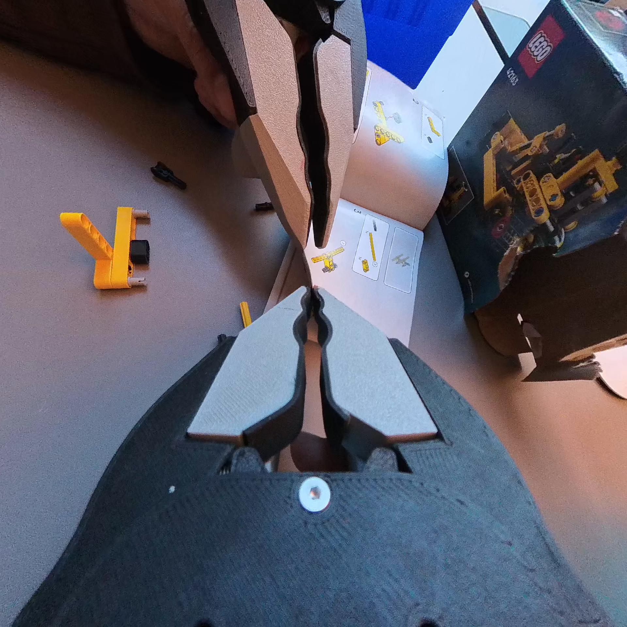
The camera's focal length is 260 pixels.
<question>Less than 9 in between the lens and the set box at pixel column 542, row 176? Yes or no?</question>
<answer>Yes</answer>
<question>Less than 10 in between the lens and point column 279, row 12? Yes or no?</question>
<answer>Yes</answer>
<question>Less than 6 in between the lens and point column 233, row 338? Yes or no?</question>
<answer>Yes</answer>
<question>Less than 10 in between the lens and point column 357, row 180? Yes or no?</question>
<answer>Yes</answer>
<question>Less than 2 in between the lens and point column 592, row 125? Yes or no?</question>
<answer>No</answer>
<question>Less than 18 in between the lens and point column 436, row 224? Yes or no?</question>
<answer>Yes</answer>
